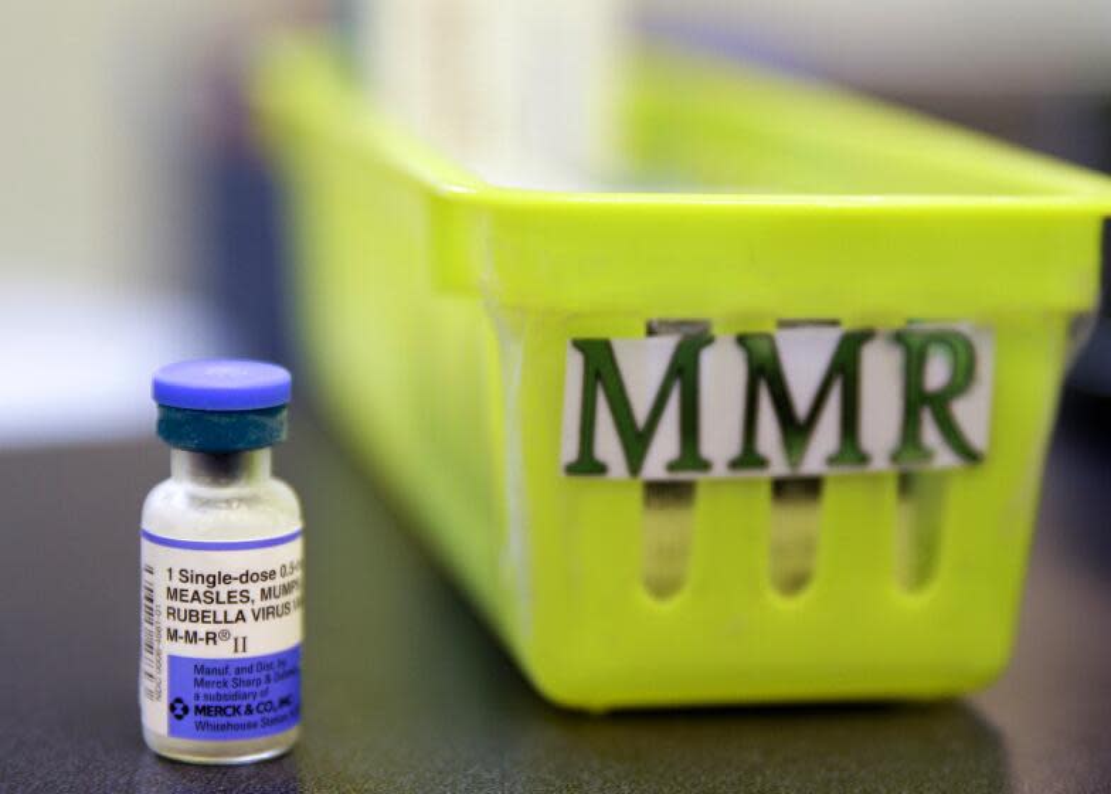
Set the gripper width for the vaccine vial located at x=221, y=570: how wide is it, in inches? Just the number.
0.6
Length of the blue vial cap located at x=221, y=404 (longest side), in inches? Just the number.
0.5
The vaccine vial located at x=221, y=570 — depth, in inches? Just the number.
10.6
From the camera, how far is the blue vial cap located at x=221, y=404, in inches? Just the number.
10.5
